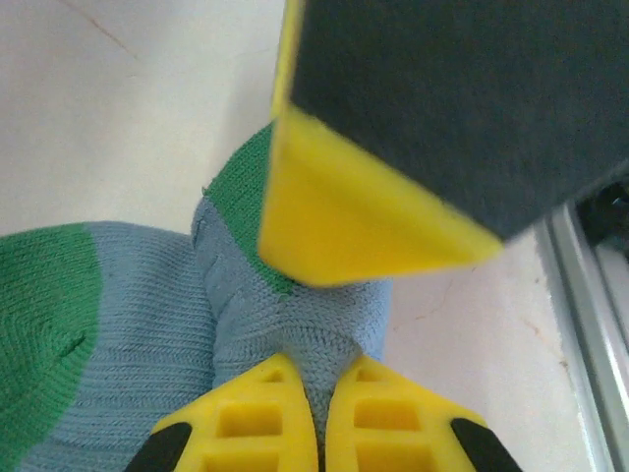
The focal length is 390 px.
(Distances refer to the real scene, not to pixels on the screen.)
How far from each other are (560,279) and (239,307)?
0.18 metres

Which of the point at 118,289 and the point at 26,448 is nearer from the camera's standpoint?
the point at 26,448

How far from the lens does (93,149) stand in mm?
139

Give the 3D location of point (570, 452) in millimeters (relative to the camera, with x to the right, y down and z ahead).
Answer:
(102, 87, 153)

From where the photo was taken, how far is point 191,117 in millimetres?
161

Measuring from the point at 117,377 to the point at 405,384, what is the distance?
0.248ft

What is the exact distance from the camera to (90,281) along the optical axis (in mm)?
114

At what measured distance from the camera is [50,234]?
4.49 inches

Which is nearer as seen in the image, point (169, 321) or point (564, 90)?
point (564, 90)

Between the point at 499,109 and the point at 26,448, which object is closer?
the point at 499,109

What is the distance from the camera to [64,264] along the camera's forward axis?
0.12 meters

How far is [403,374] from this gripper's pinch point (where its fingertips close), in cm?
6.0

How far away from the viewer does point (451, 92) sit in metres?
0.04

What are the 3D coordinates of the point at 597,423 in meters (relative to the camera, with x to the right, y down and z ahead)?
(0.122, 0.081, 0.165)

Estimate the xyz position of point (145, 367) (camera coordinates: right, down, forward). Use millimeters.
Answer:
(-46, 36, 105)

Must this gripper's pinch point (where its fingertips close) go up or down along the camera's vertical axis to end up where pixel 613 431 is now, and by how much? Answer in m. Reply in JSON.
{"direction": "down", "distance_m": 0.051}

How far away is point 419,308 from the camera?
15.8 centimetres

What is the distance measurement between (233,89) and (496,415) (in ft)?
0.58

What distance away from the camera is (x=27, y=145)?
13.1 cm

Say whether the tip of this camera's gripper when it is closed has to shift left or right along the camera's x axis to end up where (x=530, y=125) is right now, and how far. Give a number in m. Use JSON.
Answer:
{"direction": "right", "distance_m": 0.023}

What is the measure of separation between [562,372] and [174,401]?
164 mm

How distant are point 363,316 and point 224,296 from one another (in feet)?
0.12

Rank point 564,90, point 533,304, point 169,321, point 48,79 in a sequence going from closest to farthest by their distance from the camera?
point 564,90
point 169,321
point 48,79
point 533,304

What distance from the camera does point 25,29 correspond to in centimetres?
15.1

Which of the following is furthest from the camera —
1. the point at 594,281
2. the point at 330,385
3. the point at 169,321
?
the point at 594,281

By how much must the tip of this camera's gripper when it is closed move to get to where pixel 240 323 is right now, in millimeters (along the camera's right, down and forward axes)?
(-20, -13, 2)

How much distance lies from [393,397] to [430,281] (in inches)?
4.05
